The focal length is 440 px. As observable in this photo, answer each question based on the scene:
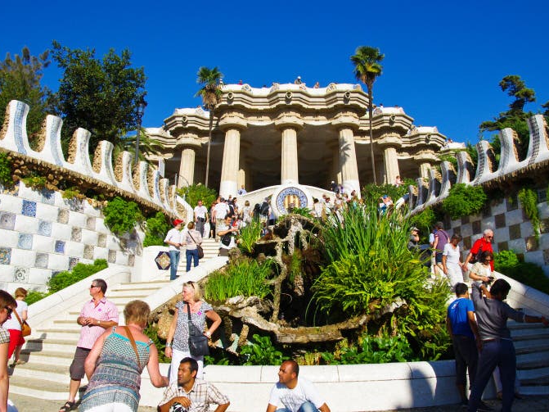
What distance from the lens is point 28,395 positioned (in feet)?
21.8

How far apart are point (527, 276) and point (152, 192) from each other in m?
12.7

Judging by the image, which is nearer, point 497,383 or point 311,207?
point 497,383

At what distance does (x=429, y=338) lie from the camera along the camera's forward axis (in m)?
7.02

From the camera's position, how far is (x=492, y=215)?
13.2 meters

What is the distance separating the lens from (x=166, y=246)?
15.2 m

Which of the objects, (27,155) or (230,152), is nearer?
(27,155)

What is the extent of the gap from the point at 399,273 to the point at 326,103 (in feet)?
95.6

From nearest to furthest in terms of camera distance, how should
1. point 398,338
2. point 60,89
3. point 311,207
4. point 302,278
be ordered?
point 398,338, point 302,278, point 311,207, point 60,89

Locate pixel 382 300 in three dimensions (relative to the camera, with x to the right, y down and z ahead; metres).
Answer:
(1.77, 1.54, 7.11)

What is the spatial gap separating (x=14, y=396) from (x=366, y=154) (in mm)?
37188

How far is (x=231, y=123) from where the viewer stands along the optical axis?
34.5 metres

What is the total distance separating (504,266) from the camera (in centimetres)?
1186

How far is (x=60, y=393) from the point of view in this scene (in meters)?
6.49

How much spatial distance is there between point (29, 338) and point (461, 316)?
8.01 meters

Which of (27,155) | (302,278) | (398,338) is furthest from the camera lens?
(27,155)

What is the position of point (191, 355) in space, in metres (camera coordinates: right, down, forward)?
(-1.01, 1.83, 5.45)

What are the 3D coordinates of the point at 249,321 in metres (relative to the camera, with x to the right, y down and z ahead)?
(-0.41, 1.89, 7.23)

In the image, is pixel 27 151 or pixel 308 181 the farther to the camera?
pixel 308 181

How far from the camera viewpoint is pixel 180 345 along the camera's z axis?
554cm

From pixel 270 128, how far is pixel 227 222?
816 inches

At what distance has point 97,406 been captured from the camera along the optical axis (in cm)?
310

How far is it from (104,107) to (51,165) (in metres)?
12.0
